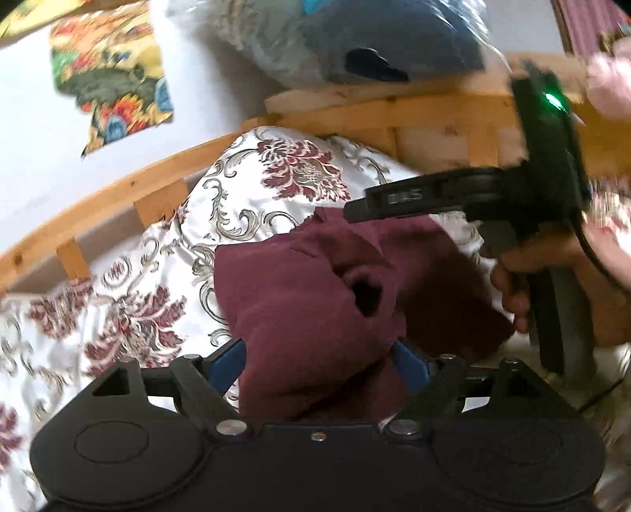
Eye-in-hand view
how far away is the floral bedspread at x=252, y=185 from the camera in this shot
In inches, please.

18

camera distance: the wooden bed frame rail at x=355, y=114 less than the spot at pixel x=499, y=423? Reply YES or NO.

NO

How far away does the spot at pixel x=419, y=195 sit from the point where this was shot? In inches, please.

6

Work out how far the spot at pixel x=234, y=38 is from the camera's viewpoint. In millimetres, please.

469

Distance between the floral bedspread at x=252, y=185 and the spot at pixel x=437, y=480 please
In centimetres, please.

48

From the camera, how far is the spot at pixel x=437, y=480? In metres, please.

0.04

